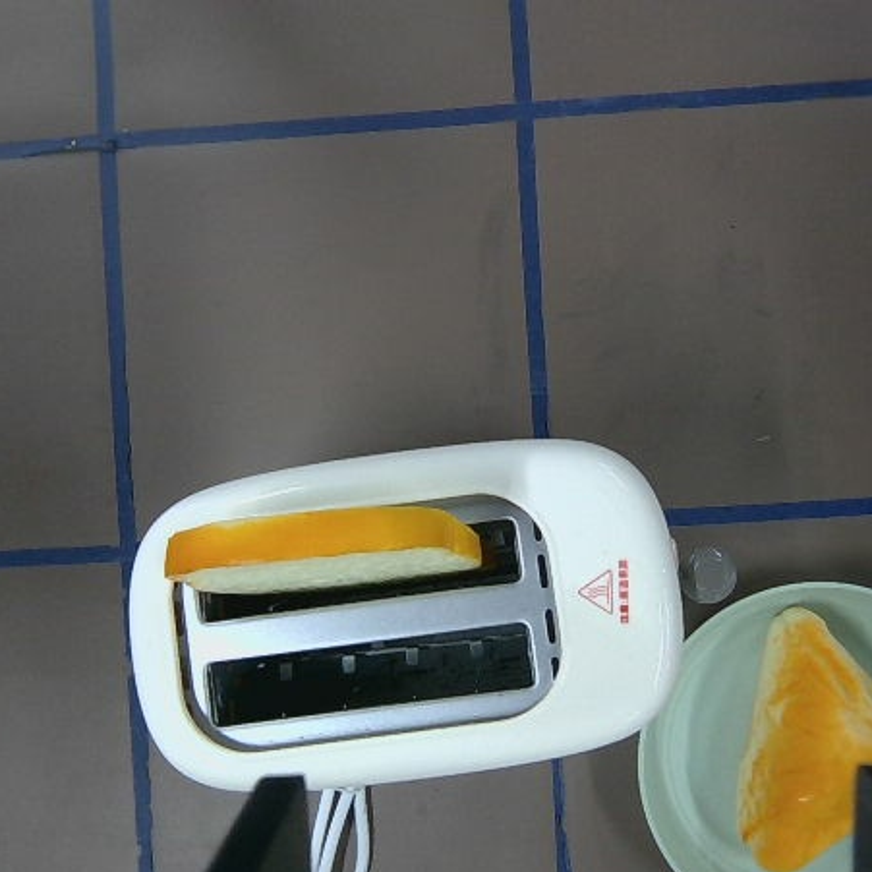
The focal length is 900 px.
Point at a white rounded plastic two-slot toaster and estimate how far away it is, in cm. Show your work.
Pixel: (536, 656)
Edges: (131, 653), (677, 579)
Size in the image = √((677 - 131)² + (653 - 579)²) = 551 px
Physical size ≈ 22.0 cm
Depth = focal length · physical size / size in the image = 900 · 22.0 / 551 = 35.9 cm
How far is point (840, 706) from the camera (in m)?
0.47
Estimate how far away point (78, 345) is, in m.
0.52
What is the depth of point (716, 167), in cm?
51.5
